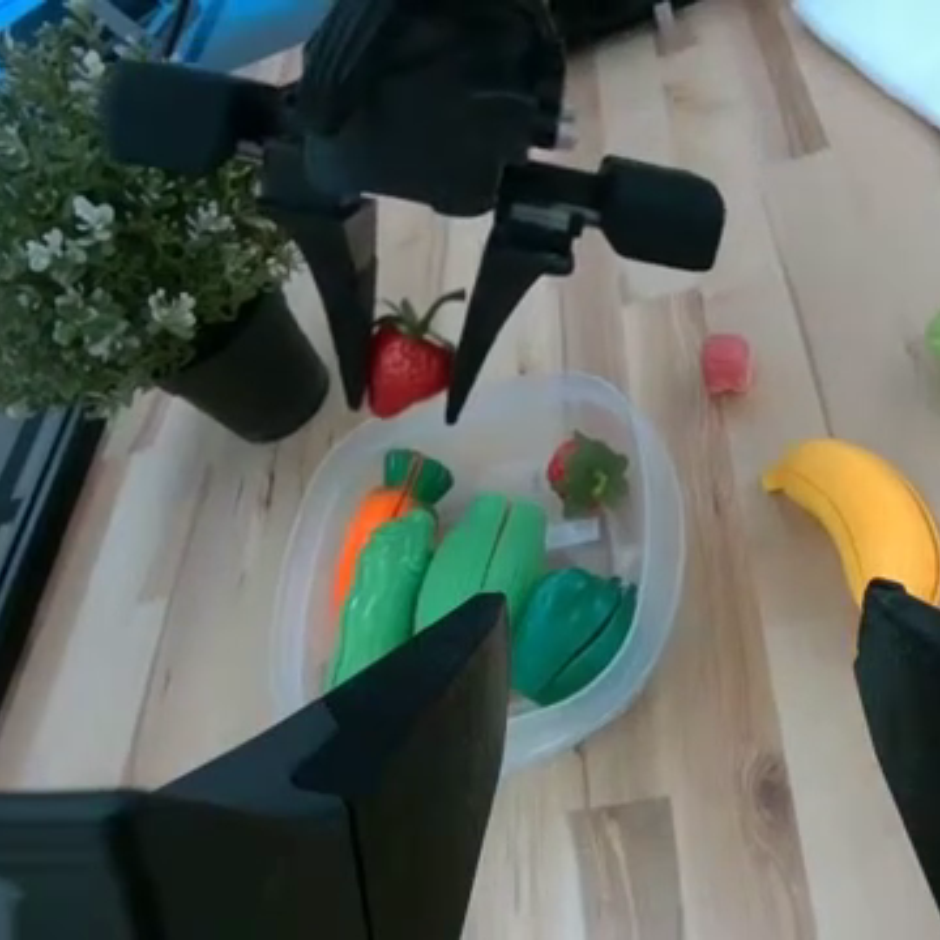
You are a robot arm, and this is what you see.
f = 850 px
If a divider is placed between the carrot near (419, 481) and the banana, on which side of it in the image does the carrot end up, left or right?

left

If the small strawberry near (413, 356) shifted slightly left in the frame, would the horizontal distance between the small strawberry near (413, 356) and the banana shrink?

no

